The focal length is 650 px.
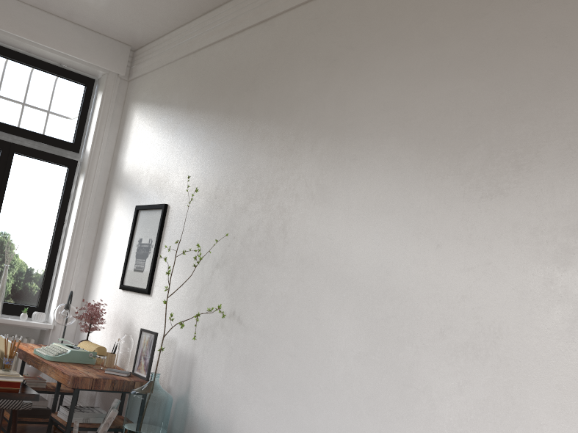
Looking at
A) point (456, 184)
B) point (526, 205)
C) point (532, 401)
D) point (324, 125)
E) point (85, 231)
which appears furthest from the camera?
point (85, 231)

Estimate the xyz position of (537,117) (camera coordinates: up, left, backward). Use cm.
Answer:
(45, -113, -296)

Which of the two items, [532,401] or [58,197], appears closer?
[532,401]

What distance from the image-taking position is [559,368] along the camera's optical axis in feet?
8.56

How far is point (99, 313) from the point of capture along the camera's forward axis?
19.8 ft

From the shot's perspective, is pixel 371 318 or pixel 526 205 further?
pixel 371 318

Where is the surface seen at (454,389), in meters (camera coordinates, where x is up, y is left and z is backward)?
(-0.80, -0.76, -2.98)

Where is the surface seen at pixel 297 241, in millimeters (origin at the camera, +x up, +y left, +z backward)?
(-158, -57, -4181)

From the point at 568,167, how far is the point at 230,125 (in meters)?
3.01

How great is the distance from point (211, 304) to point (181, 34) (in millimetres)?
2877

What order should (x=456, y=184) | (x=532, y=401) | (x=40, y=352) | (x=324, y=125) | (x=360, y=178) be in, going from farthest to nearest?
(x=40, y=352)
(x=324, y=125)
(x=360, y=178)
(x=456, y=184)
(x=532, y=401)

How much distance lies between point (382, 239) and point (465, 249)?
22.6 inches

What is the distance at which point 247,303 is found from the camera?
4471mm

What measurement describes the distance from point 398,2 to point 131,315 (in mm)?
3603

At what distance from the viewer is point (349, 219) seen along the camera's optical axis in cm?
383

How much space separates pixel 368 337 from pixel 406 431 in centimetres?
54

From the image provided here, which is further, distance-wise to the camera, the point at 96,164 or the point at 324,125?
the point at 96,164

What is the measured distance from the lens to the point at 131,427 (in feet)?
14.8

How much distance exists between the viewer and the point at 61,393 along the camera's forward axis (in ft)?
19.4

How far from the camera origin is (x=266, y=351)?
4.18m

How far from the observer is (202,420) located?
4595mm

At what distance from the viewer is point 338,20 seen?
4366 mm

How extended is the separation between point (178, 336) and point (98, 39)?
3538mm
